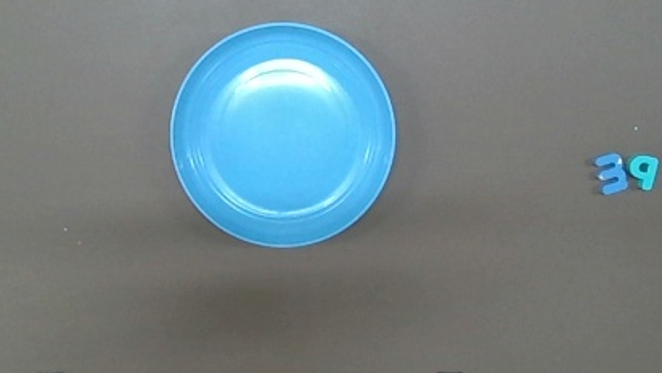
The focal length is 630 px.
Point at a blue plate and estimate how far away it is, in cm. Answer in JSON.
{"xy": [280, 135], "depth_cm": 56.2}
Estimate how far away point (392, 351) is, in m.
0.594
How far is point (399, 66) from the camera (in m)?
0.566
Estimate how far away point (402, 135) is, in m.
0.573
